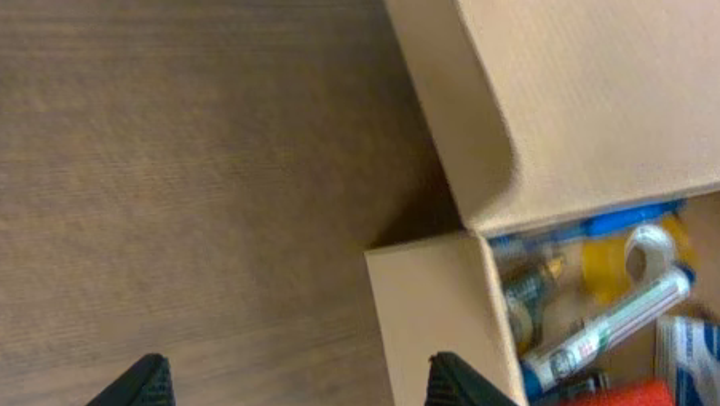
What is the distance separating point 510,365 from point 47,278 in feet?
0.606

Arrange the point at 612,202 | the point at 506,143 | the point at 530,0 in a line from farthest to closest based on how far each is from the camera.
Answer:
the point at 530,0
the point at 612,202
the point at 506,143

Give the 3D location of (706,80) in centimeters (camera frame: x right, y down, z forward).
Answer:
(13.2, -4.7, 21.2)

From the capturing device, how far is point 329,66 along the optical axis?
263 mm

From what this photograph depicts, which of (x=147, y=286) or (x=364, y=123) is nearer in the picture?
(x=147, y=286)

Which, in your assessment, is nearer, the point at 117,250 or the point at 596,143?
the point at 596,143

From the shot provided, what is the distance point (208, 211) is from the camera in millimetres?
234

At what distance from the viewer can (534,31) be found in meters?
0.196

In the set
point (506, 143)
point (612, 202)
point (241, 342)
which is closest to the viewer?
point (506, 143)

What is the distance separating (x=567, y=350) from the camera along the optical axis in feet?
0.795

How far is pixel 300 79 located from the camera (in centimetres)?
25.7

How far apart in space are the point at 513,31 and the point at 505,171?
0.258 feet

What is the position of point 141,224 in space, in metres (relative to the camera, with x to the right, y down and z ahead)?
(-0.098, 0.010, 0.223)

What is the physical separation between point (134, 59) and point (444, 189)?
165 mm

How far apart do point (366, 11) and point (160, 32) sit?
0.107m

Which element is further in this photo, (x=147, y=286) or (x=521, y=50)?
(x=147, y=286)

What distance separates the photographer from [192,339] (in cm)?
22.3

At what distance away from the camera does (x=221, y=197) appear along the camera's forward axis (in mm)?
236

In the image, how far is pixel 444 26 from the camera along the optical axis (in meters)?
0.152

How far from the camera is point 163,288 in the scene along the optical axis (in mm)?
223

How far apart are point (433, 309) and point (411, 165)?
0.092 meters

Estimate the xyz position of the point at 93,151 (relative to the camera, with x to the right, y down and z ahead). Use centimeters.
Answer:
(-12.0, -2.3, 22.2)

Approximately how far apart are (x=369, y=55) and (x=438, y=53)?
12.0 centimetres
